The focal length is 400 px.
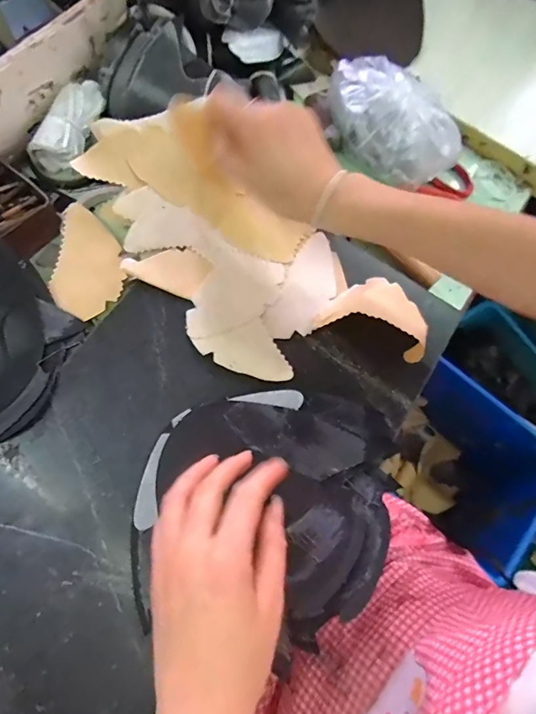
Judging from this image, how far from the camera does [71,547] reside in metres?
0.332

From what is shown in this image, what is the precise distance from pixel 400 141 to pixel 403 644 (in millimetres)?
505

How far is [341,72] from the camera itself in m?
0.494

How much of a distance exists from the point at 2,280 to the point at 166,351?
0.571 feet

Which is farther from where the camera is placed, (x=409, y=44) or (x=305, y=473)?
(x=409, y=44)

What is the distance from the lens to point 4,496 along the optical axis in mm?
339

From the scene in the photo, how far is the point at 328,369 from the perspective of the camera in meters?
0.400

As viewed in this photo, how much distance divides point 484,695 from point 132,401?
0.320 meters

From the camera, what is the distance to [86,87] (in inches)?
18.45

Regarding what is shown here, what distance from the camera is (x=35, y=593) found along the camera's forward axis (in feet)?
1.048

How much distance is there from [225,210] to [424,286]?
0.760ft

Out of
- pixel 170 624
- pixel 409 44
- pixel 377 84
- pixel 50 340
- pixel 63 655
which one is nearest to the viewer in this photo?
pixel 170 624

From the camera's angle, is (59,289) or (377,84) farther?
(377,84)

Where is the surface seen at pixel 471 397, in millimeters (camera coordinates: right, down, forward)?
(384, 77, 761)

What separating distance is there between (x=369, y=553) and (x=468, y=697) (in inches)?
4.03

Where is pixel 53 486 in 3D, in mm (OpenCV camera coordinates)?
(-183, 111, 345)

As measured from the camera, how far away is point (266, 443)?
343 millimetres

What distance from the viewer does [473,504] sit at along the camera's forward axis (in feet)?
2.888

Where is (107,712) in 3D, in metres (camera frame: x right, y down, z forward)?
(-0.120, 0.266, 0.301)

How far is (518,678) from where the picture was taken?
0.665 feet

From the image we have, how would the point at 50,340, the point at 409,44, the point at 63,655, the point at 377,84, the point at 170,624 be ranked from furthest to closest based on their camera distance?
the point at 409,44
the point at 377,84
the point at 50,340
the point at 63,655
the point at 170,624

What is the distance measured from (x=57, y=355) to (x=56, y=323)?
0.035 meters
